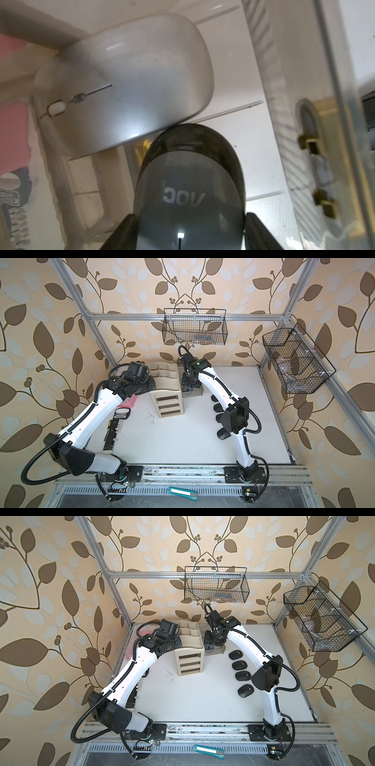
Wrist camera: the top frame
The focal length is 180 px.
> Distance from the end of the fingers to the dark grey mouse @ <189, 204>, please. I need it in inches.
Around 0.7 in
